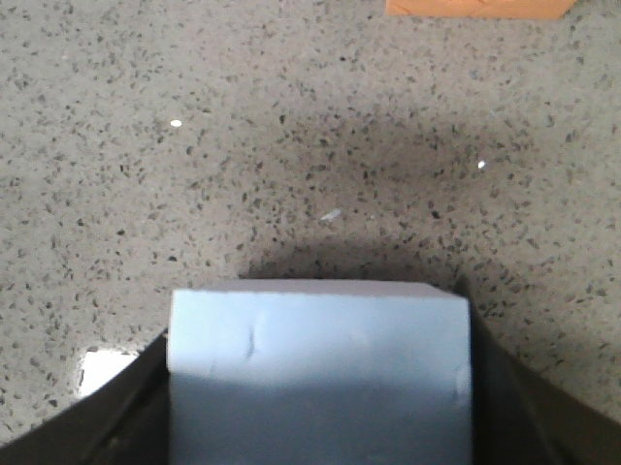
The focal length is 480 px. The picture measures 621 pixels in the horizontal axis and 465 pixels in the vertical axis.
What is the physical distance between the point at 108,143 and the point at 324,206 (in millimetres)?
76

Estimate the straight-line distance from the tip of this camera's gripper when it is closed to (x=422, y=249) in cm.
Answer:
5.8

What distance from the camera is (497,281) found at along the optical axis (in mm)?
156

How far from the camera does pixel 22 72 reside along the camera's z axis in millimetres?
166

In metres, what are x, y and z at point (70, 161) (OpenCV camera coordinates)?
(-0.080, -0.020, 0.162)

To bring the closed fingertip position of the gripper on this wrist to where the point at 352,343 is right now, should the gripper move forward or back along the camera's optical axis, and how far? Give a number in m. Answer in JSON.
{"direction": "back", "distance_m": 0.024}

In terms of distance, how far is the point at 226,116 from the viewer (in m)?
0.163

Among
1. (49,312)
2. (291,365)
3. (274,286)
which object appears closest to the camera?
(291,365)

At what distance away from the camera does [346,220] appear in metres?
0.159

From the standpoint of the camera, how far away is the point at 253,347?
9.3 centimetres

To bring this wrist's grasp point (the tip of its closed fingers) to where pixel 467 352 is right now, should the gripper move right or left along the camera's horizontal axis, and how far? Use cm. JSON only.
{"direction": "right", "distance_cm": 2.8}

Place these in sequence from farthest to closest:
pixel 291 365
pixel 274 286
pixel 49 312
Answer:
1. pixel 49 312
2. pixel 274 286
3. pixel 291 365

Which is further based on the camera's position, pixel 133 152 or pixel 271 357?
pixel 133 152

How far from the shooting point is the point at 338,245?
15.8 centimetres

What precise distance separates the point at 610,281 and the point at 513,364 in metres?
0.092

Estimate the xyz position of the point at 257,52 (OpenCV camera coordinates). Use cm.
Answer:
(-1.7, -5.8, 16.6)

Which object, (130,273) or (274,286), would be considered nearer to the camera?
(274,286)

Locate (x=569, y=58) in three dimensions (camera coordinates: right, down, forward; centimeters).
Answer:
(9.0, -5.6, 16.5)

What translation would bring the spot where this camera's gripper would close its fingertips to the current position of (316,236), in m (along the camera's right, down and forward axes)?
(0.000, -0.027, 0.041)

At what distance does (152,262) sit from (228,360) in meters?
0.075

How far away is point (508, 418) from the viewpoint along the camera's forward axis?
7.6 cm

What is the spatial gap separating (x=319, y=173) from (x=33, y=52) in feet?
0.354

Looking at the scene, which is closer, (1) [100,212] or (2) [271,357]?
(2) [271,357]

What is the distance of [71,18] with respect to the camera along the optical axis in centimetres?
16.8

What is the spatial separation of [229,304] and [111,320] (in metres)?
0.079

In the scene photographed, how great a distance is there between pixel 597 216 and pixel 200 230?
0.429ft

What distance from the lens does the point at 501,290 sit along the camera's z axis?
0.511 feet
